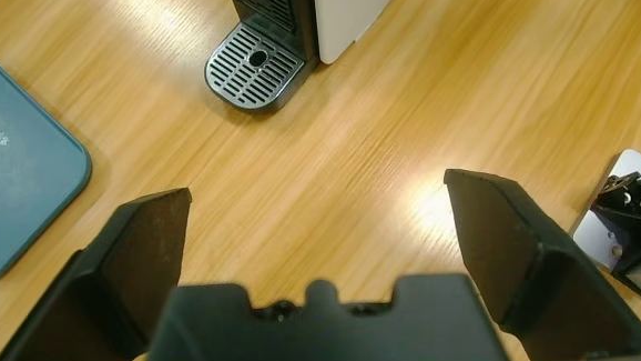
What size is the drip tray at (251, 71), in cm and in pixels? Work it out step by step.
Real size ≈ 8.7 cm
Edge pixels: (217, 49), (288, 96)
Size in pixels = √((288 − 217)² + (96 − 49)²) = 85 px
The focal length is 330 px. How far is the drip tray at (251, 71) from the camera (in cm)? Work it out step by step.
Depth = focal length × real size / size in pixels = 330 × 8.7 / 85 = 33.8 cm
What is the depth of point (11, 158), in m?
0.34
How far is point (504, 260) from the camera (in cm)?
8.9
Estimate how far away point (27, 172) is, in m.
0.33
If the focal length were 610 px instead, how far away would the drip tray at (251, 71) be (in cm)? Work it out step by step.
Depth = focal length × real size / size in pixels = 610 × 8.7 / 85 = 62.4 cm
